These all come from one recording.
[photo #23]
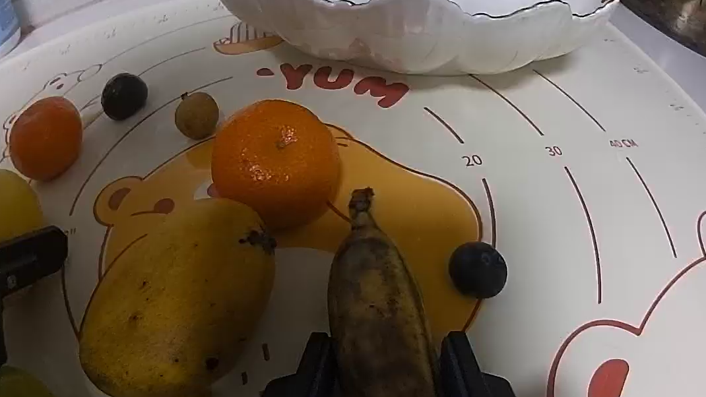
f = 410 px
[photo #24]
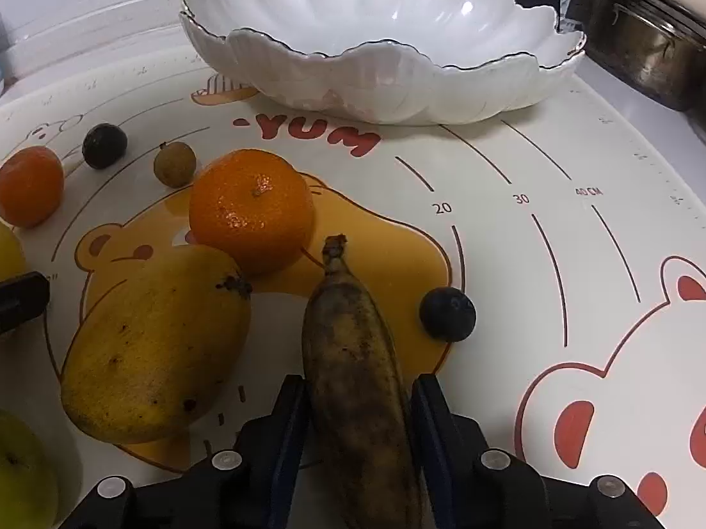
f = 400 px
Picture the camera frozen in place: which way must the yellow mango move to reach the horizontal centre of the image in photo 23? right
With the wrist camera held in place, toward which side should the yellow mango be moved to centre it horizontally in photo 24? right
